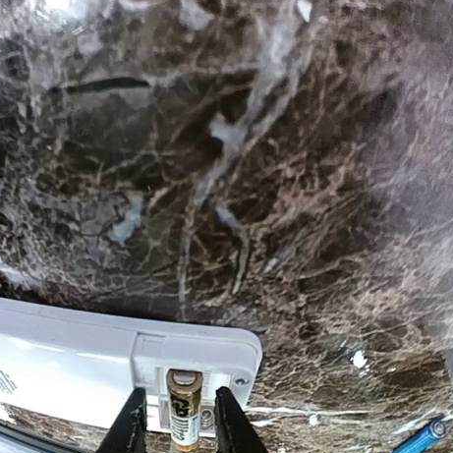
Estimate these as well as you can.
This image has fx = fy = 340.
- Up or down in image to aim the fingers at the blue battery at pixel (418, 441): down
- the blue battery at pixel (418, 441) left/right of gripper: right
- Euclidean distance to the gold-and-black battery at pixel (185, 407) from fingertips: 0.002 m
